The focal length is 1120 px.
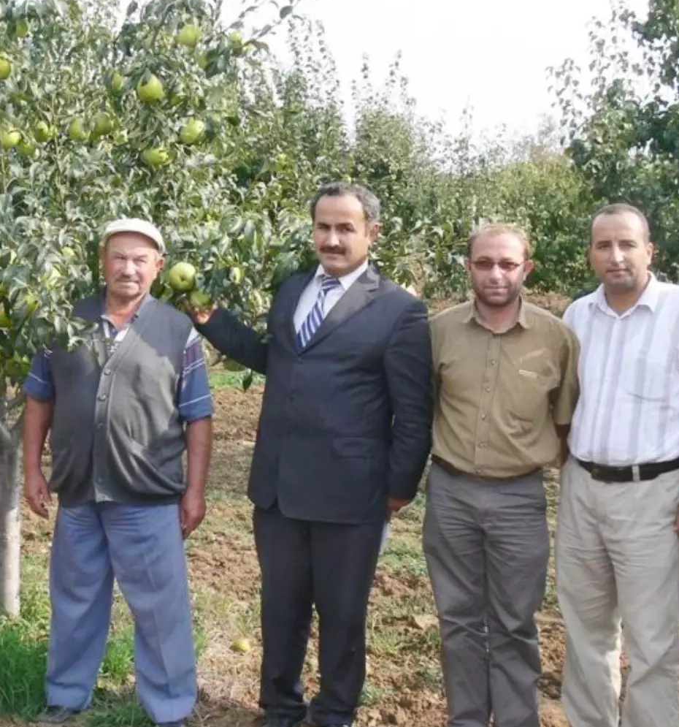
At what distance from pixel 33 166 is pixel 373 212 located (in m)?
1.22

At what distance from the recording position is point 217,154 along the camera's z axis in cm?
455

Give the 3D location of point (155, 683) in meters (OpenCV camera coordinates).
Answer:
(-0.68, 1.19, 4.21)

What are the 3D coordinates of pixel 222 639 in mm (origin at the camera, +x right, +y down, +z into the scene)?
(-549, 1290, 5294)

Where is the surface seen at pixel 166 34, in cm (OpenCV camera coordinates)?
(-66, -125, 422)

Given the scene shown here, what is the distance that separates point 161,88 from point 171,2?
1.27 ft

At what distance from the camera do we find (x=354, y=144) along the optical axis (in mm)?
9926

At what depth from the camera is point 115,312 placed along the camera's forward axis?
407cm

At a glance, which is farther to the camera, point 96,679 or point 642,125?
point 642,125

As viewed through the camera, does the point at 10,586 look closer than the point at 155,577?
No

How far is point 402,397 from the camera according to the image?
3.98 m

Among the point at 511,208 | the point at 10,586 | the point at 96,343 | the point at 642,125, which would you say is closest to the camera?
the point at 96,343

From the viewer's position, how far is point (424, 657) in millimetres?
5249

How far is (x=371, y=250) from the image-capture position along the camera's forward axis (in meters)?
4.52

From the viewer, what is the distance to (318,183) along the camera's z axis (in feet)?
22.4

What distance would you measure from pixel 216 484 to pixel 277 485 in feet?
14.2

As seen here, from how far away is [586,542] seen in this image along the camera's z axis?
4.01 meters

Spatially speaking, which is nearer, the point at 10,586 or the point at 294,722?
the point at 294,722

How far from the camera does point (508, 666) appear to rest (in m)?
4.11

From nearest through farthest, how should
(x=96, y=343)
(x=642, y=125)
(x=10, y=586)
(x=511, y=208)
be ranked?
1. (x=96, y=343)
2. (x=10, y=586)
3. (x=642, y=125)
4. (x=511, y=208)

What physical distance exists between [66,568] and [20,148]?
1576mm

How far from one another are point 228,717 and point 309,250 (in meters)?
1.89

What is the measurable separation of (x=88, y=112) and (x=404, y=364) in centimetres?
160
